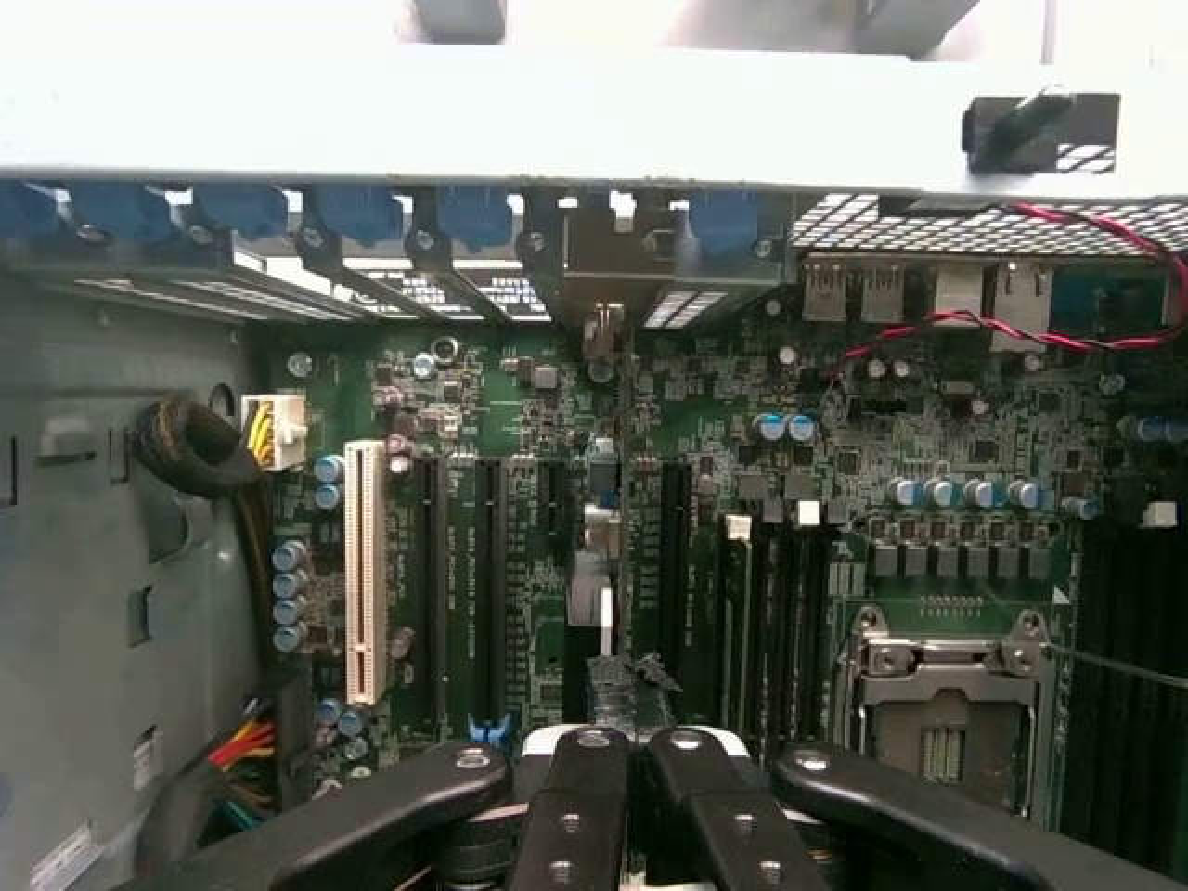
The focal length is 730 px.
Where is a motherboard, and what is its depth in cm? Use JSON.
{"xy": [819, 542], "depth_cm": 24.0}
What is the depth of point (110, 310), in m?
0.173
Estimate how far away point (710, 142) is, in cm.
9.1
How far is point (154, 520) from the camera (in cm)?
19.4
